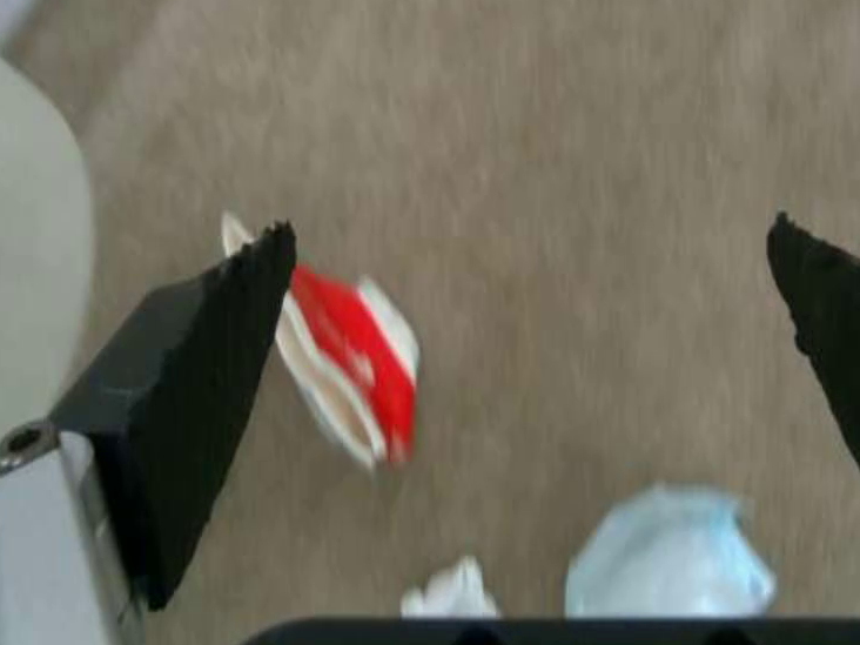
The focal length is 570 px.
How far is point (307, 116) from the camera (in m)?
0.503
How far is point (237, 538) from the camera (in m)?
0.387
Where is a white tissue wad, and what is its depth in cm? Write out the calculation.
Pixel: (670, 555)
Opposite edges: (580, 551), (754, 551)
Size in the image = 754 - 580 = 174 px
Real size ≈ 9.7 cm
Depth = focal length × real size / size in the image = 570 × 9.7 / 174 = 31.8 cm
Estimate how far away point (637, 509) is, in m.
0.326
